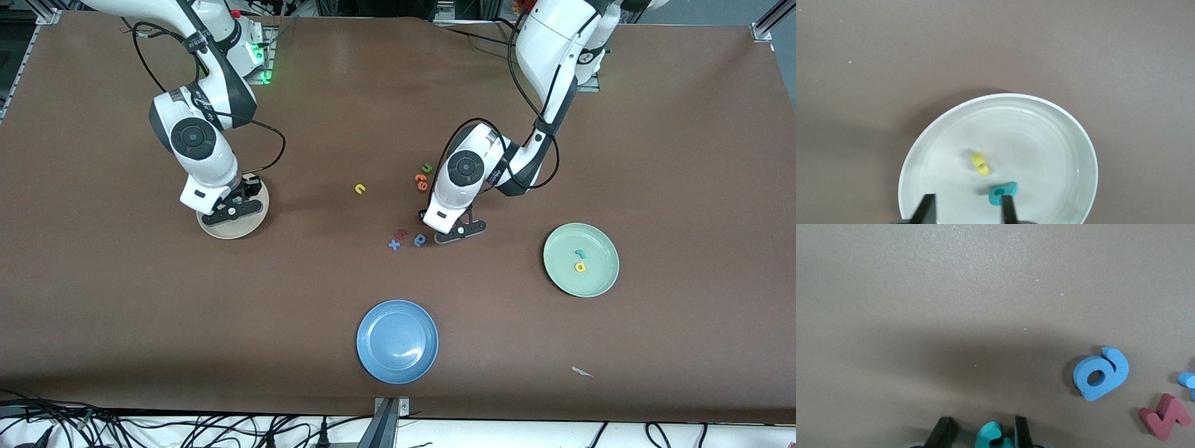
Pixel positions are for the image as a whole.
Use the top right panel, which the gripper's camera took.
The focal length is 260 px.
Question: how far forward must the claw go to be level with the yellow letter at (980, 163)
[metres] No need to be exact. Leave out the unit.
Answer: 0.09

